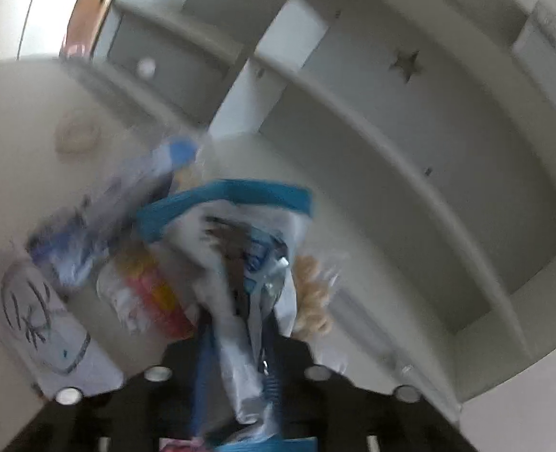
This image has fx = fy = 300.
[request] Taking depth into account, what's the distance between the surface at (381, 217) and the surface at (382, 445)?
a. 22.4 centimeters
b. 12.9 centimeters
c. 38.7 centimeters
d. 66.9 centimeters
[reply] c. 38.7 centimeters
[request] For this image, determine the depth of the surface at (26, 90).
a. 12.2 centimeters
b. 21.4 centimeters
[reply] b. 21.4 centimeters
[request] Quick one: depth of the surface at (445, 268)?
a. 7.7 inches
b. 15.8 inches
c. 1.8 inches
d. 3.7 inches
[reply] b. 15.8 inches
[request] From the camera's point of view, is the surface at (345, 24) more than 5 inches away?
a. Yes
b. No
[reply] a. Yes
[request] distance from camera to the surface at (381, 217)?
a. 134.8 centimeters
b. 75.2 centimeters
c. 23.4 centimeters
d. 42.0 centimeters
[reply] d. 42.0 centimeters
